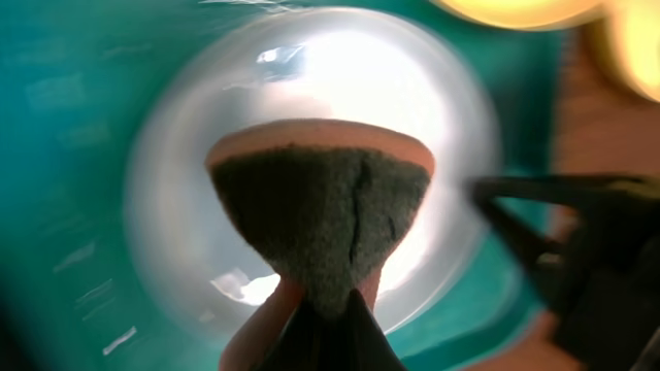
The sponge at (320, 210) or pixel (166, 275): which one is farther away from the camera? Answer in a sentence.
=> Pixel (166, 275) is farther.
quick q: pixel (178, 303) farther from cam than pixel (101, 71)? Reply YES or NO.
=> YES
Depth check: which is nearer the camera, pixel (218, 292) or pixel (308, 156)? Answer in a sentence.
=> Pixel (308, 156) is closest.
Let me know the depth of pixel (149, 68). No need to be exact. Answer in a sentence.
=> The camera is 149mm from pixel (149, 68).
